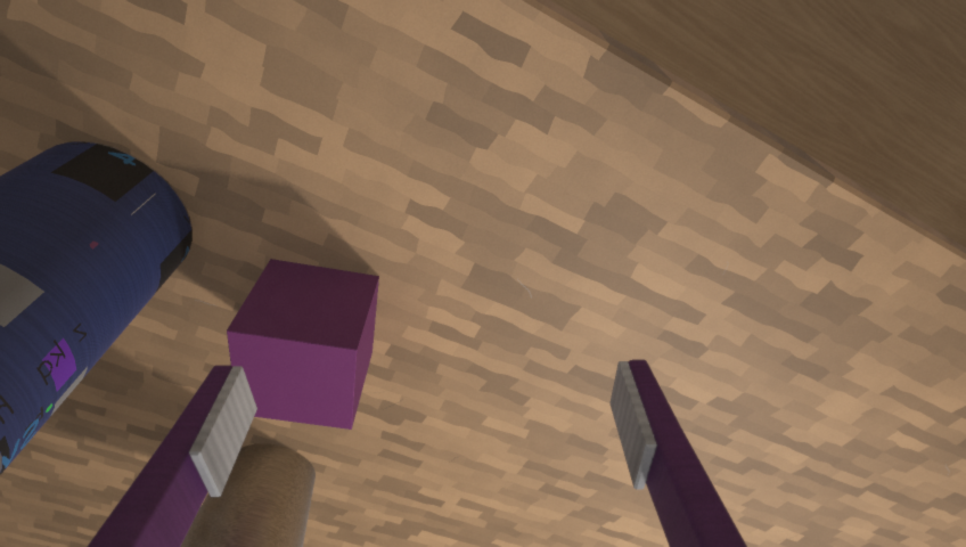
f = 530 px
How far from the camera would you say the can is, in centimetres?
~17.1cm.

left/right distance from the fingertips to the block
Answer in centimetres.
5.6cm left.

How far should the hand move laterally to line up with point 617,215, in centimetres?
7.4cm right.

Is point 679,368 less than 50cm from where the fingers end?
Yes.

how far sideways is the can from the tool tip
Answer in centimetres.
11.8cm left.

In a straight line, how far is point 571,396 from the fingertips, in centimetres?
~18.1cm.

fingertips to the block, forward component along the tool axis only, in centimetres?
~6.4cm.

